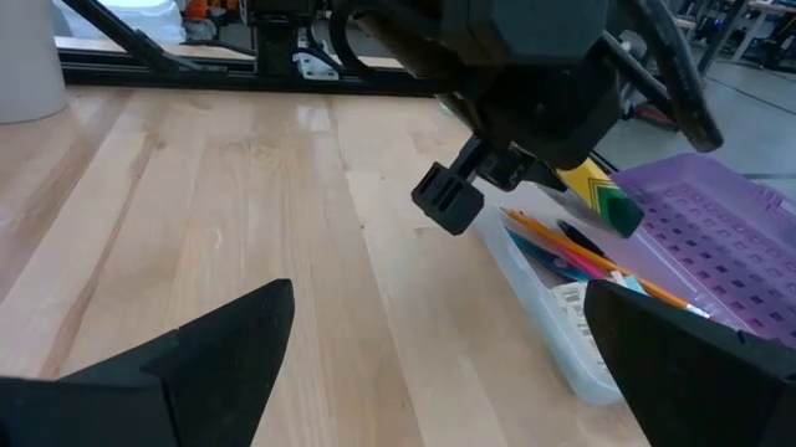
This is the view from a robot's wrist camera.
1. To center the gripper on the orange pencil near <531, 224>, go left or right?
right
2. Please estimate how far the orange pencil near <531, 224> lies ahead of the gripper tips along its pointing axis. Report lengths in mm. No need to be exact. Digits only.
249
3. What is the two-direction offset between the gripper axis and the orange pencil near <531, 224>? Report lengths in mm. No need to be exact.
right 109, then down 72
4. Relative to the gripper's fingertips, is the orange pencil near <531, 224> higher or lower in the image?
higher
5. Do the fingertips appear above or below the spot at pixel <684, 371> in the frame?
above
